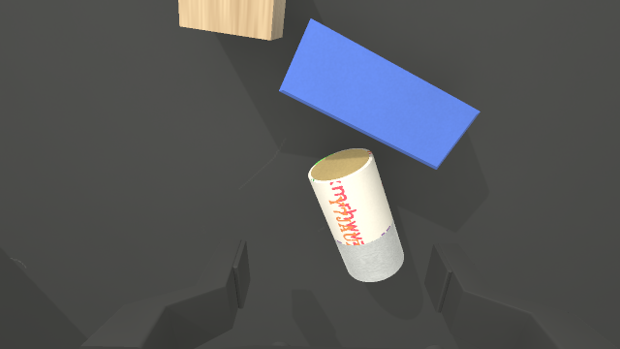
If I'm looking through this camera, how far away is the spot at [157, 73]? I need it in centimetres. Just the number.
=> 11.9
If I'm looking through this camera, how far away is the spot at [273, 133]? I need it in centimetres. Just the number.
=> 12.7
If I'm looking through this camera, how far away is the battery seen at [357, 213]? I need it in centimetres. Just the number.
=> 11.2
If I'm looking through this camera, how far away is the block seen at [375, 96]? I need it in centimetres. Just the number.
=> 9.7
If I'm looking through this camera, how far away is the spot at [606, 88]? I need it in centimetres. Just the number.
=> 11.4
